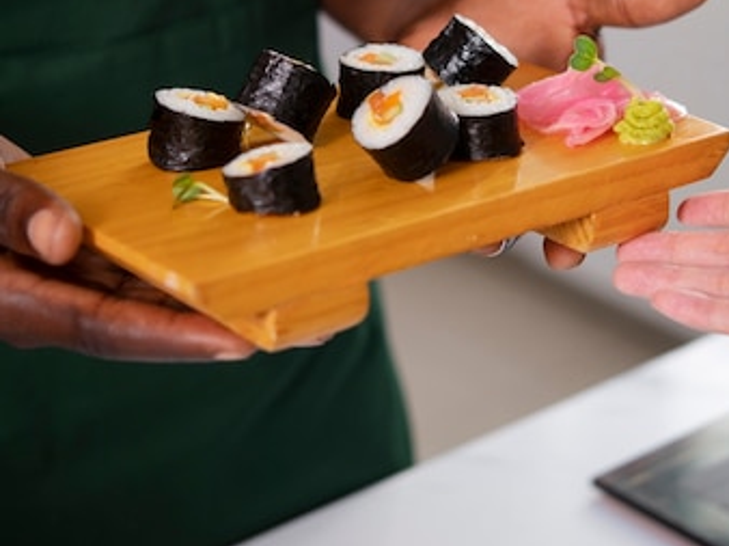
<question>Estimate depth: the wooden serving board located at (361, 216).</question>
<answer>48.7 inches</answer>
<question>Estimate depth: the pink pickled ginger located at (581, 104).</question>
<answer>52.3 inches</answer>
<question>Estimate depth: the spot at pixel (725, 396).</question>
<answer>61.2 inches</answer>
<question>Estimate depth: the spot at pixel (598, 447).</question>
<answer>59.2 inches</answer>
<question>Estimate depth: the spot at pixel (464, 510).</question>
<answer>57.1 inches</answer>
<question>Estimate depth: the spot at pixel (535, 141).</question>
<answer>52.1 inches</answer>
